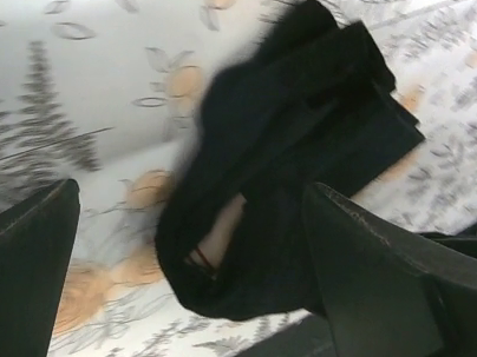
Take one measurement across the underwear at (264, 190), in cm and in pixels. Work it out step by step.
Actual size ≈ 12.0 cm
Edge pixels: (186, 308), (369, 34)
Size in the image = sqrt((369 - 186)^2 + (308 - 34)^2) = 329 px
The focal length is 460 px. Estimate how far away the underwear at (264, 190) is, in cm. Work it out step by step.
Distance = focal length * actual size / size in the image = 460 * 12.0 / 329 = 16.8 cm
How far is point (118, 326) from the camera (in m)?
0.205
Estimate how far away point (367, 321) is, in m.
0.097
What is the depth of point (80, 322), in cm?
18.9
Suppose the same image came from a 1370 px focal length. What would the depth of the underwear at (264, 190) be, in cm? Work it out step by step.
Distance = focal length * actual size / size in the image = 1370 * 12.0 / 329 = 50.0 cm
